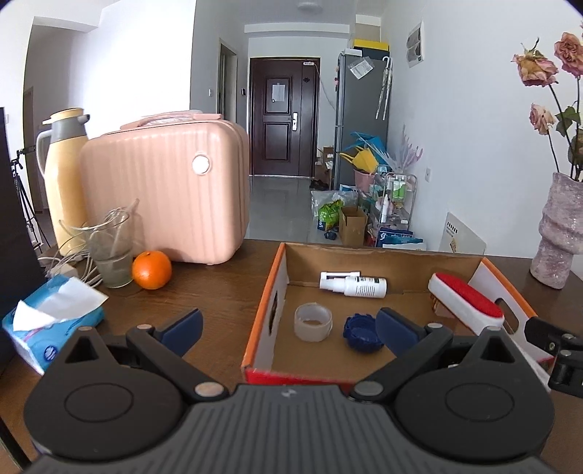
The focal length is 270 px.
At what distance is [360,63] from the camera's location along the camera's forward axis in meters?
2.356

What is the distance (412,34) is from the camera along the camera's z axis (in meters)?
1.574

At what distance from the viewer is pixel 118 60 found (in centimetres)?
202.0

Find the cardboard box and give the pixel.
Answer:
[284, 277]

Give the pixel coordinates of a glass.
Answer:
(111, 252)

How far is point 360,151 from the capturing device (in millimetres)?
2452

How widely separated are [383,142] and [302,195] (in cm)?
140.6

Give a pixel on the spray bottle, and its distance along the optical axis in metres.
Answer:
(353, 285), 0.378 metres

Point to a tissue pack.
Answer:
(47, 323)

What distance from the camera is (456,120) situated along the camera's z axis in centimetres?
121.1

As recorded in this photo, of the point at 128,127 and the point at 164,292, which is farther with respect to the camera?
the point at 128,127

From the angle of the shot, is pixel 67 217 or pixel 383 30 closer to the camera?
pixel 67 217

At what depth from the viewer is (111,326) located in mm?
299

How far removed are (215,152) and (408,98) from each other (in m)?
2.250

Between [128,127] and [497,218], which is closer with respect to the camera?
[128,127]

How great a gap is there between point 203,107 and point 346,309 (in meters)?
2.942

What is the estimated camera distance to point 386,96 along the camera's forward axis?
2.475 m

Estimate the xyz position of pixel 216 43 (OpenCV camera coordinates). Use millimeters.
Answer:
(-882, -2387, 2543)

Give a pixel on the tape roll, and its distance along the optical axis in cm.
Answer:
(312, 323), 32.6 cm

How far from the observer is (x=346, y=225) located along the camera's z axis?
2.198 m

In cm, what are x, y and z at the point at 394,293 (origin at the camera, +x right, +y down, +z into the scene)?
(16.2, 7.8, 39.4)

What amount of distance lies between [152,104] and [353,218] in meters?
2.252

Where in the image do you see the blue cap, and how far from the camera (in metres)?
(363, 332), 0.298 metres
